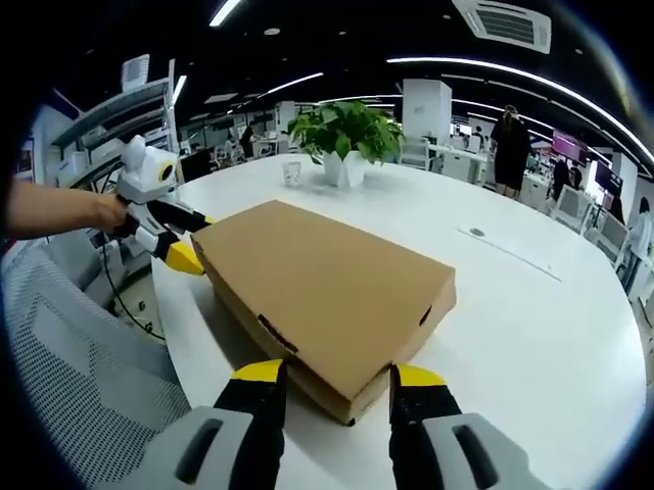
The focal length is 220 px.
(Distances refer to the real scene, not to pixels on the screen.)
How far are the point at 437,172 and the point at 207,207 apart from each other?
10.652 feet

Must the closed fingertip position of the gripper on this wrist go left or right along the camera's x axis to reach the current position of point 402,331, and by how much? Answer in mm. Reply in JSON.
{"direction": "right", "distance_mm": 27}

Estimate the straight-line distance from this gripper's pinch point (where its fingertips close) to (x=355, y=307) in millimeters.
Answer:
28

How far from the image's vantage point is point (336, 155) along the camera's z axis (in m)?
0.627

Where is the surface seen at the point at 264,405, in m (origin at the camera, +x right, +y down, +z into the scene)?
(-0.027, 0.054, 0.065)

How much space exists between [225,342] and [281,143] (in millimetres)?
5346

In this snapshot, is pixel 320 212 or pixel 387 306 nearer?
pixel 387 306

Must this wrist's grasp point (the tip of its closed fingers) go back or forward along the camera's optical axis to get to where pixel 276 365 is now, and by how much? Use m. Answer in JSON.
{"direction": "back", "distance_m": 0.033}

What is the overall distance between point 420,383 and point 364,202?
549 mm

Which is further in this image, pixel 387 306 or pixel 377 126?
pixel 377 126

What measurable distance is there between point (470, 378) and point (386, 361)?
0.516 ft

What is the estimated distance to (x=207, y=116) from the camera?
4.467 m

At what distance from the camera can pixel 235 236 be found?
22.7 centimetres

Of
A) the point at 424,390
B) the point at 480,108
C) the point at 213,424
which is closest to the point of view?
the point at 213,424

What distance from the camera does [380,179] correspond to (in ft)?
2.657

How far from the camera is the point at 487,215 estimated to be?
0.534 metres

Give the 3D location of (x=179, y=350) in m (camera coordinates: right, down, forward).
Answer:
(-0.203, 0.114, 0.209)

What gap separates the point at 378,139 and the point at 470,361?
2.050 feet

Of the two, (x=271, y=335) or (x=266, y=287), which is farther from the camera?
(x=266, y=287)

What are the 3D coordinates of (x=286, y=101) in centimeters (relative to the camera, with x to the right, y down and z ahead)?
(-155.5, -506.8, 526.2)

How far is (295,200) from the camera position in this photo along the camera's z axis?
61.2 centimetres

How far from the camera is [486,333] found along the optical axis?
220 mm

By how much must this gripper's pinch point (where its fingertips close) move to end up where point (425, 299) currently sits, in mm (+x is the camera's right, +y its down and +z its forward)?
(50, -30, 11)

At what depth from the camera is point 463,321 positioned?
0.241 meters

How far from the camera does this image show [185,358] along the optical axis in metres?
0.201

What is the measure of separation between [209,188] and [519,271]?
121.0cm

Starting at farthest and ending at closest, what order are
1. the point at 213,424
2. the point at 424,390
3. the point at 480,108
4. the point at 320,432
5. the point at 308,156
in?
1. the point at 480,108
2. the point at 308,156
3. the point at 320,432
4. the point at 424,390
5. the point at 213,424
